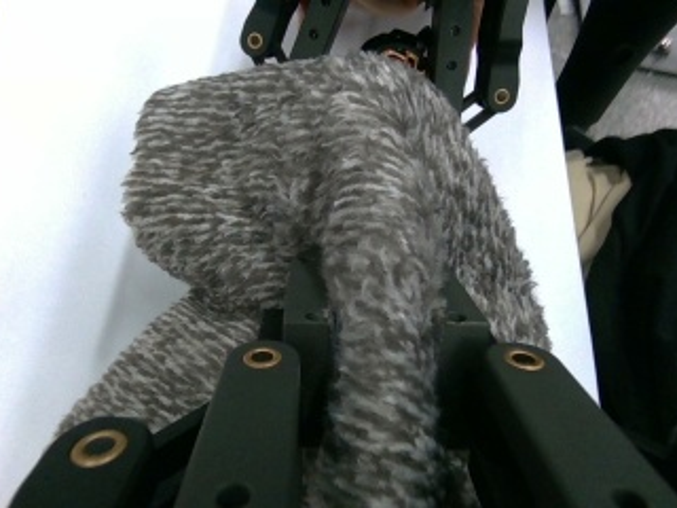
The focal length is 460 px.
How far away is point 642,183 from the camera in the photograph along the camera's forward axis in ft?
1.075

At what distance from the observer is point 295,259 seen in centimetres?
9.9

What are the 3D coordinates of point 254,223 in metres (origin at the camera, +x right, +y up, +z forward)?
(-0.020, 0.007, 0.107)

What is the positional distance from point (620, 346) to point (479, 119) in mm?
189

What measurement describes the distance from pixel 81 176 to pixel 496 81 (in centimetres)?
16.9

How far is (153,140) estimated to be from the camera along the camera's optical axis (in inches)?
4.47

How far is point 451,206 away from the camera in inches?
3.84

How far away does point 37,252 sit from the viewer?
0.586 ft

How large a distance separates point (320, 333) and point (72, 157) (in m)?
0.172

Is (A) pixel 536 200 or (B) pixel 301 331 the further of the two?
(A) pixel 536 200

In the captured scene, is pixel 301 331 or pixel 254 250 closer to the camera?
pixel 301 331

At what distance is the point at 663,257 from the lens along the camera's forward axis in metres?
0.278

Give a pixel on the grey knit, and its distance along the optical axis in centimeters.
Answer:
(341, 212), 8.5 centimeters

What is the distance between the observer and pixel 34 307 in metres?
0.171

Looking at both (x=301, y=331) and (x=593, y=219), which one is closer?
(x=301, y=331)

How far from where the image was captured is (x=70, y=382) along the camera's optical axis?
0.539 ft

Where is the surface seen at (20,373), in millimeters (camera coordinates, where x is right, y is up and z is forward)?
(-116, -44, 163)

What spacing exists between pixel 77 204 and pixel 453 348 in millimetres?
173
